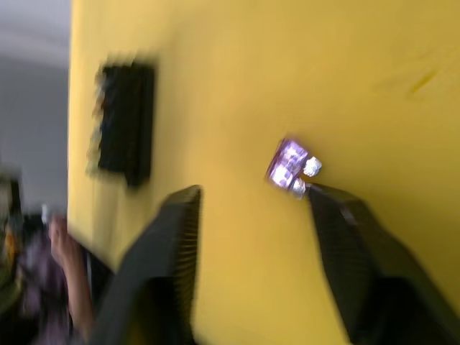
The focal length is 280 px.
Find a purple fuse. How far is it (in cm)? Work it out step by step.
Pixel: (292, 159)
Endpoints: (281, 187), (304, 149)
Apparent size = sqrt((304 - 281)**2 + (187 - 149)**2) = 44 px
Real size ~ 1.7 cm
Distance = focal length * real size / apparent size = 280 * 1.7 / 44 = 10.8 cm
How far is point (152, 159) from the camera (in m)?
0.216
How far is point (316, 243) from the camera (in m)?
0.095
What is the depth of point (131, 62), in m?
0.208
